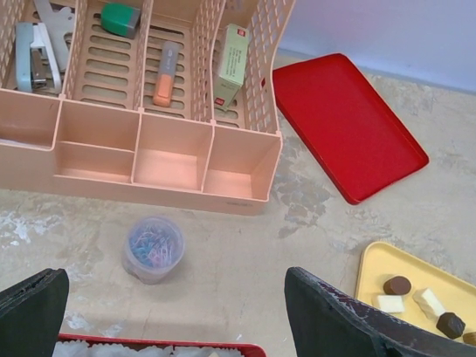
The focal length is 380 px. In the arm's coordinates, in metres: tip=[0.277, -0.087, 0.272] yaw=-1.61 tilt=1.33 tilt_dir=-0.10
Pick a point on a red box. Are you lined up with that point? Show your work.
Red box: pixel (251, 351)
Spot straight below the gripper: (118, 356)
Offset right in the image ≈ 0.127 m
Offset up in the image ≈ 0.008 m
Image right, in the arm's axes = (cos(yaw), sin(yaw)) = (cos(-1.61), sin(-1.61)) = (-0.039, -0.999)
Image up, in the arm's axes = (-sin(yaw), cos(yaw)) = (0.999, -0.039)
Move = offset right × image right + offset up × image up = 0.127 × (-0.039, -0.999) + 0.008 × (0.999, -0.039) = (0.003, -0.127) m
Target = tip + move = (0.277, -0.087) + (0.003, -0.127) = (0.280, -0.214) m
Length of the move = √(0.003² + (-0.127)²) = 0.127 m
Lined up (within 0.02 m)? 0.127 ≥ 0.02, so no
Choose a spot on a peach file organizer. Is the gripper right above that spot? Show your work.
Peach file organizer: pixel (105, 146)
Spot straight below the gripper: (118, 356)
Offset right in the image ≈ -0.040 m
Offset up in the image ≈ 0.222 m
Image right, in the arm's axes = (cos(yaw), sin(yaw)) = (cos(-1.61), sin(-1.61)) = (-0.039, -0.999)
Image up, in the arm's axes = (-sin(yaw), cos(yaw)) = (0.999, -0.039)
Move = offset right × image right + offset up × image up = -0.040 × (-0.039, -0.999) + 0.222 × (0.999, -0.039) = (0.223, 0.031) m
Target = tip + move = (0.277, -0.087) + (0.223, 0.031) = (0.500, -0.056) m
Length of the move = √(0.223² + 0.031²) = 0.225 m
Lined up (within 0.02 m)? 0.225 ≥ 0.02, so no
